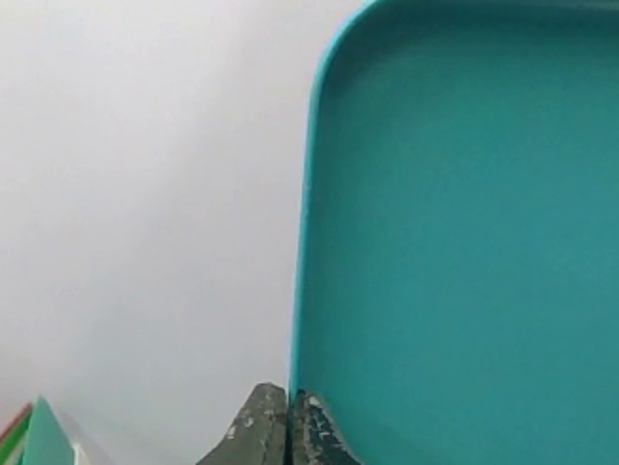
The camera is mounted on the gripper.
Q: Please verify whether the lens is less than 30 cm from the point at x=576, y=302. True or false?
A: True.
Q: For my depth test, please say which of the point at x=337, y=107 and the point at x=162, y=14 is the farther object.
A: point at x=162, y=14
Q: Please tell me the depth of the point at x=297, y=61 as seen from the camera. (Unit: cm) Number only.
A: 60
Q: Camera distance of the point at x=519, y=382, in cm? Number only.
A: 16
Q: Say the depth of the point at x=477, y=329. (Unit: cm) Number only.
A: 16
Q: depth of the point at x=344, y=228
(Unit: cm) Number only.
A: 15
